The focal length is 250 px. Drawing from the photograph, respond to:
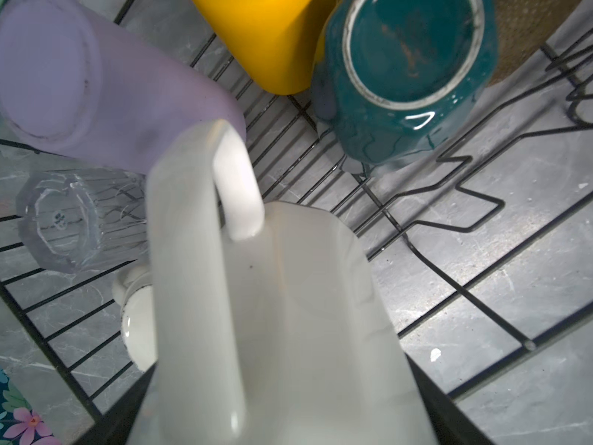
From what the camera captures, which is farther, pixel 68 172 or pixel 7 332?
pixel 7 332

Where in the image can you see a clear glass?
(68,223)

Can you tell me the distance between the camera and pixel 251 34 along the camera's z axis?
0.428 feet

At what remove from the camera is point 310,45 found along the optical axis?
15.4cm

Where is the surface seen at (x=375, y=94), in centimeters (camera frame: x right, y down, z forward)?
(2.9, -4.5, 9.5)

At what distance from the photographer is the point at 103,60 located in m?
0.10

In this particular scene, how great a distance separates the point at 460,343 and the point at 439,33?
0.25 meters

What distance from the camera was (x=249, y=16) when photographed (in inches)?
4.74

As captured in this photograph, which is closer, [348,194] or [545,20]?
[545,20]

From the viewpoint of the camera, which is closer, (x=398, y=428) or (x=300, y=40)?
(x=398, y=428)

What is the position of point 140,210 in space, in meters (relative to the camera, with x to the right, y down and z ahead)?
(-0.122, -0.008, 0.189)

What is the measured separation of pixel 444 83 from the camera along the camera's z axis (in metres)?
0.09

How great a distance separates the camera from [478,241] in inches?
8.85

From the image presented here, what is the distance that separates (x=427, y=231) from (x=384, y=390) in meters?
0.20

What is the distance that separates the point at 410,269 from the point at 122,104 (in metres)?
0.24

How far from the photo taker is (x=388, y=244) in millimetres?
235

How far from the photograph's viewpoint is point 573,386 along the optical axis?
22.6 centimetres

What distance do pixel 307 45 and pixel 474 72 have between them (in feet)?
0.32
